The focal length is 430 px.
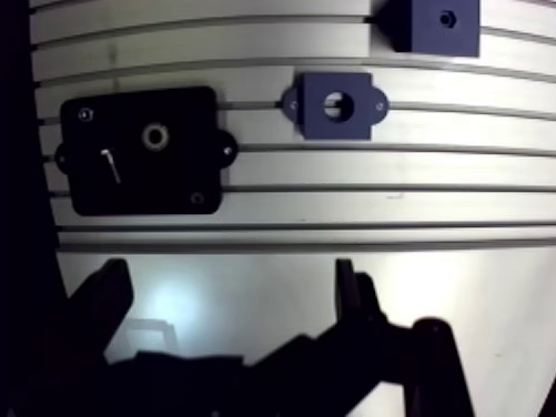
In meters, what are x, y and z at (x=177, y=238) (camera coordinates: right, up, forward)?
(-0.131, -0.039, 0.539)

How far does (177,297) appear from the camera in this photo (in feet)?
1.82

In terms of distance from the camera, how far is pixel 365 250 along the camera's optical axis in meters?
0.52

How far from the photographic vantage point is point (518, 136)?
1.547 ft

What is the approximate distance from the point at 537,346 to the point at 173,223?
23.12 inches

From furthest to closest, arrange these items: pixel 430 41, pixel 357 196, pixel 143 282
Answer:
pixel 143 282 > pixel 357 196 > pixel 430 41

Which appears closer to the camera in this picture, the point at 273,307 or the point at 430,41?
the point at 430,41

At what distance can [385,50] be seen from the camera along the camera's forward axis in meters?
0.45

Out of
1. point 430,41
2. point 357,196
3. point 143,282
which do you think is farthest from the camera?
point 143,282

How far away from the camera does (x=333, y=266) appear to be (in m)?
0.53

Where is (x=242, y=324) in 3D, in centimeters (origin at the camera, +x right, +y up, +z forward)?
(-4.9, -15.8, 56.6)

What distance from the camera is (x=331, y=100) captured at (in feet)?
1.54

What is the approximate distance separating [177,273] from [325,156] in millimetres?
242

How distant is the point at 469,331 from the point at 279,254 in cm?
30.4

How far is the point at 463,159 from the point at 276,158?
0.751 feet

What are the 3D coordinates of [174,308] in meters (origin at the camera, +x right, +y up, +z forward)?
(-0.142, -0.136, 0.561)

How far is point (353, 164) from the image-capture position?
0.50 m

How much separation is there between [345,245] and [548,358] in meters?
0.42

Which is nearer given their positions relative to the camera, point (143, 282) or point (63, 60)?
point (63, 60)

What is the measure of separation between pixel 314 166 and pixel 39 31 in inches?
15.64

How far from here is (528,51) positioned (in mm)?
433

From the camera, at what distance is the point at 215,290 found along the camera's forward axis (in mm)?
549

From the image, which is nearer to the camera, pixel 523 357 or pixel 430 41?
pixel 430 41
